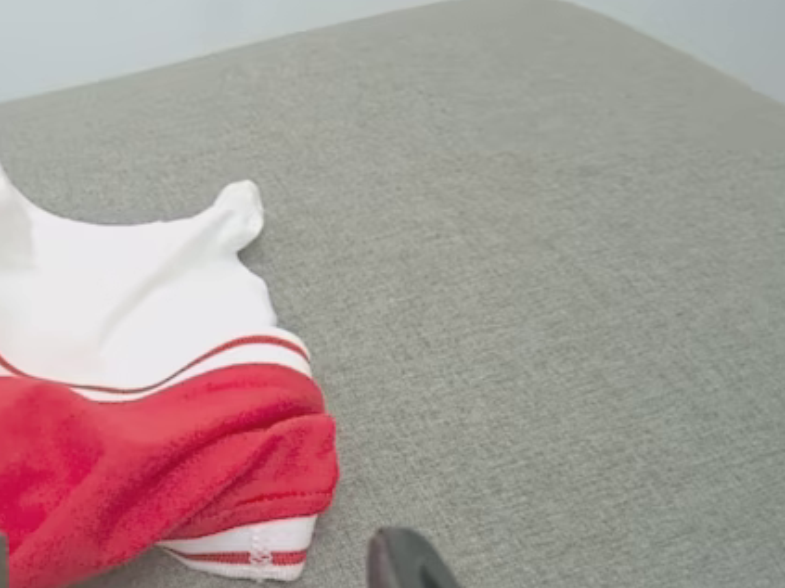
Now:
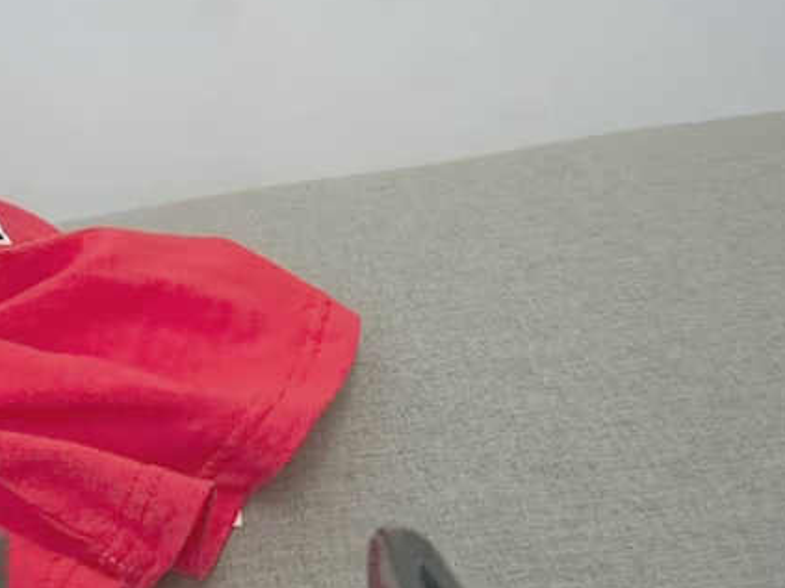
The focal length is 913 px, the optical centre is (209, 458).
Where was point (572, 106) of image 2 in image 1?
[258, 16]
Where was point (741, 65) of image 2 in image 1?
out of view
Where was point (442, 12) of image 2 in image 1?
out of view
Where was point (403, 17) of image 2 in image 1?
out of view
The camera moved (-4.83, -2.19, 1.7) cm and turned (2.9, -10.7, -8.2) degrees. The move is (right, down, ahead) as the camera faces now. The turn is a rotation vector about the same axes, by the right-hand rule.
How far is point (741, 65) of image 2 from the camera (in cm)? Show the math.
Same point in image 1: out of view, so can't triangulate
Estimated depth ≈ 56.1 cm
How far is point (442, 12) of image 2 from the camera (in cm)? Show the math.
Same point in image 1: out of view, so can't triangulate
Estimated depth ≈ 54.2 cm
